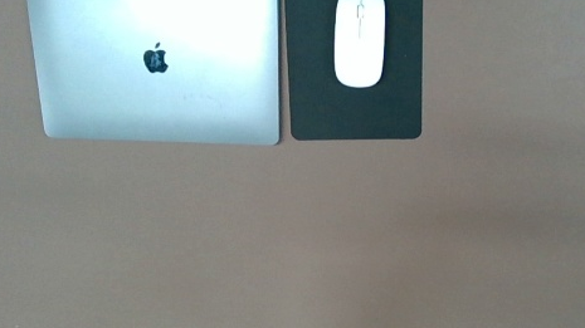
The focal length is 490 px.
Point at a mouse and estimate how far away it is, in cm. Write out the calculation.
Pixel: (360, 6)
Edge pixels: (335, 37), (384, 37)
Size in the image = 384 − 335 = 49 px
True size ≈ 5.9 cm
Distance = focal length × true size ÷ size in the image = 490 × 5.9 ÷ 49 = 59.0 cm
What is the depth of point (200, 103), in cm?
60.3
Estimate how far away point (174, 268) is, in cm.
66.5
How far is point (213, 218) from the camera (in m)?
0.65
